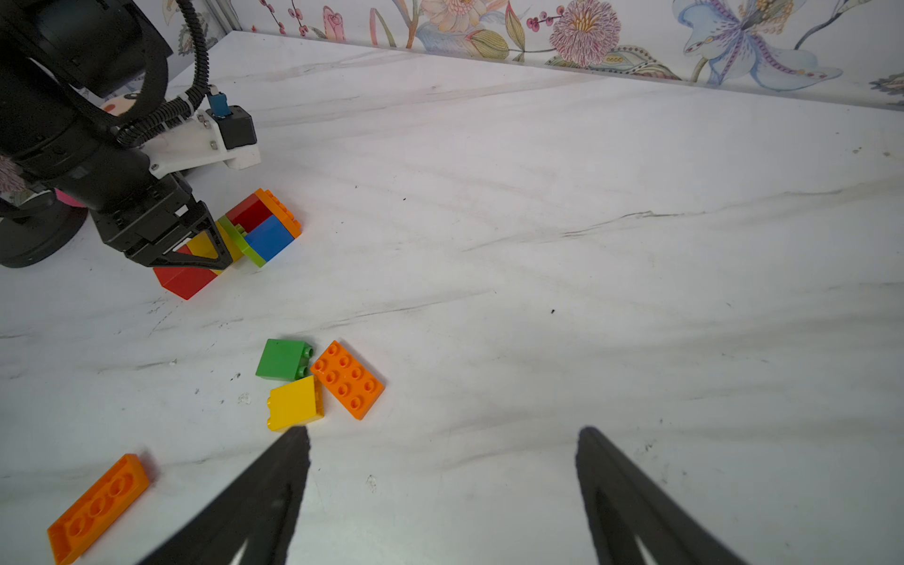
Question: If the photo were rotated 180 degrees, which side of the yellow brick at x=295, y=403 would the long orange brick at x=97, y=507 be on, left or right?
Answer: right

Question: If you numbered the long orange brick at x=97, y=507 and the yellow brick at x=295, y=403 from right to left, which would get number 1: the long orange brick at x=97, y=507 or the yellow brick at x=295, y=403?
Answer: the yellow brick

